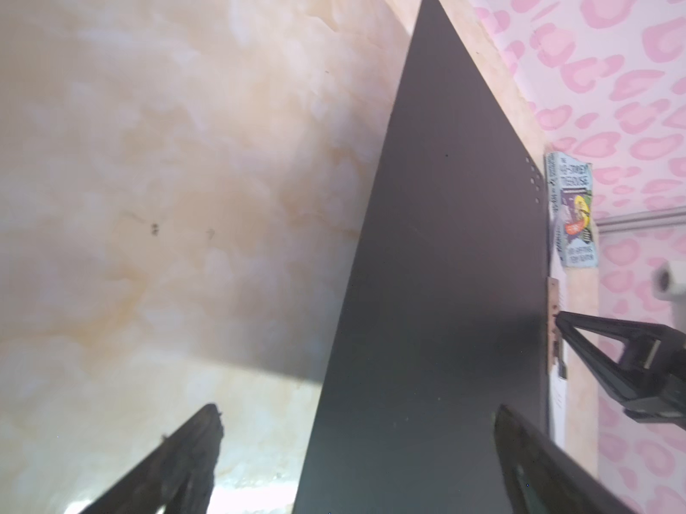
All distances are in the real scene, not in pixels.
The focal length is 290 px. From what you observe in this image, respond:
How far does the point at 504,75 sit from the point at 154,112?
48.4cm

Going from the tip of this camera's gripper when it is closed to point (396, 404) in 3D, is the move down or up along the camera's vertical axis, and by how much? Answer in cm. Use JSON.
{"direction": "down", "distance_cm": 1.8}

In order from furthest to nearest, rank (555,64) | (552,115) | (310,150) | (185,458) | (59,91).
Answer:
(552,115), (555,64), (310,150), (59,91), (185,458)

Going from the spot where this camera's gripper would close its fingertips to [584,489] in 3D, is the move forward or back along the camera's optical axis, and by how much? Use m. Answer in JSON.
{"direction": "back", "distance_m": 0.036}

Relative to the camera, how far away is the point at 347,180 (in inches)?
8.88

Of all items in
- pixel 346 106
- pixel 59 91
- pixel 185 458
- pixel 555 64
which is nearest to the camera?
pixel 185 458

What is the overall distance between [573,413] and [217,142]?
2.253 ft

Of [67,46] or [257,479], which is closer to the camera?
[67,46]

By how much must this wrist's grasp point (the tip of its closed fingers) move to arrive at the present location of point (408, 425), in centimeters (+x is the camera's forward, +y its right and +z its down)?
(5.3, 3.1, 3.1)

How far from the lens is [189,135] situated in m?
0.163

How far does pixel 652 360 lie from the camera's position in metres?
0.230

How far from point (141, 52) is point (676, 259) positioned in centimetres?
101.5

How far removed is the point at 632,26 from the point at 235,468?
659mm

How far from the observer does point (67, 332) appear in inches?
5.05

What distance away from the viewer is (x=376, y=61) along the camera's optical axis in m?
0.258

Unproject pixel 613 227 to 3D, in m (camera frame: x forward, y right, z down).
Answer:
(0.730, 0.716, -0.072)

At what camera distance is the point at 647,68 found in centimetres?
42.1

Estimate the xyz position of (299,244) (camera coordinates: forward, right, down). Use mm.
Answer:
(197, -29, -8)

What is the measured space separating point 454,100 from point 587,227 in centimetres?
52.0

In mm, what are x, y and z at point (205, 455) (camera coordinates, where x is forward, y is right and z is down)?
(86, -40, 55)

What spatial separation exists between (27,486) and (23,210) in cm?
10.4

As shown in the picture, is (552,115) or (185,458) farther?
(552,115)

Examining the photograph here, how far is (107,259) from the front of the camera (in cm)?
13.8

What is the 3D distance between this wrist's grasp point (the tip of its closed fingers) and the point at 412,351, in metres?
0.070

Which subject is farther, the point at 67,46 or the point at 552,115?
the point at 552,115

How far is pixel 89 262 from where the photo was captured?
13.5cm

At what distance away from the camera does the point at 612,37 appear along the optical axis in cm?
40.1
